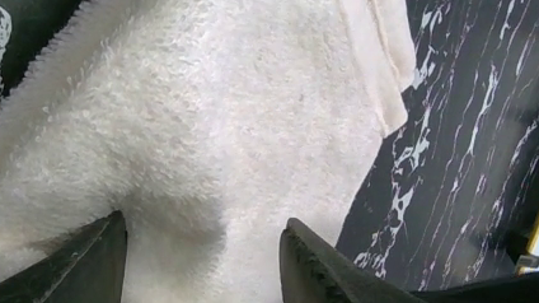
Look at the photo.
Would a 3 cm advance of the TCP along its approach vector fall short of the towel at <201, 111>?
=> no
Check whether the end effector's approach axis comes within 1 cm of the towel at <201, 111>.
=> no
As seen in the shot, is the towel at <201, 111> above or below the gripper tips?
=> above
